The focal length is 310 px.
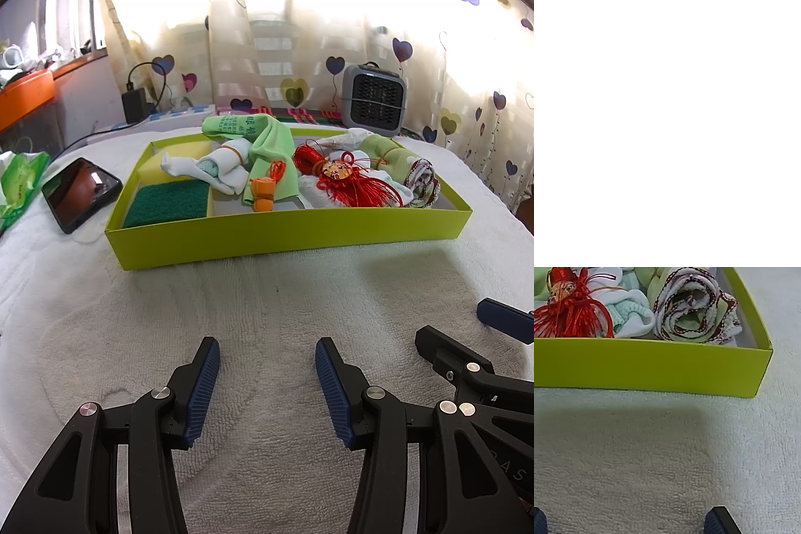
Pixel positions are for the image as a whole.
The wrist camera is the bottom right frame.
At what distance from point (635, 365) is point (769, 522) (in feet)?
0.312

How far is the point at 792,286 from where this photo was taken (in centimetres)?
30.3

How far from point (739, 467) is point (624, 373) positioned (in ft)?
0.236

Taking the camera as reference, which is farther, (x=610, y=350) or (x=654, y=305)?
(x=654, y=305)

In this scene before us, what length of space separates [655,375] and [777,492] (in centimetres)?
8.1

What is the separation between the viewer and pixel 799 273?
1.098 ft

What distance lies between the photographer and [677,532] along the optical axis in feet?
0.377

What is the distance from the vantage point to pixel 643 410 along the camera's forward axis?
0.157 metres

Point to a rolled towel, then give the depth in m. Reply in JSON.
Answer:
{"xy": [691, 308], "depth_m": 0.169}

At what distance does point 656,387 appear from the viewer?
0.530ft

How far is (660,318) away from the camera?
16.5cm

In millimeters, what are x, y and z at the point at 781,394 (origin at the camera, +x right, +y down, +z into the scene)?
(68, -5, 178)

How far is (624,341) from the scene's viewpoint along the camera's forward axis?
0.139 meters

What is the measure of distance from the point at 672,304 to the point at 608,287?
0.042m

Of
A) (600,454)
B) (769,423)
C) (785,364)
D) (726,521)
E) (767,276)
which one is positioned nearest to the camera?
(726,521)

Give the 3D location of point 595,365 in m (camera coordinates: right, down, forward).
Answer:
(-0.035, -0.017, 0.149)

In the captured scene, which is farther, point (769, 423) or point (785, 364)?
point (785, 364)

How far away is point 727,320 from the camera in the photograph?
0.175 m
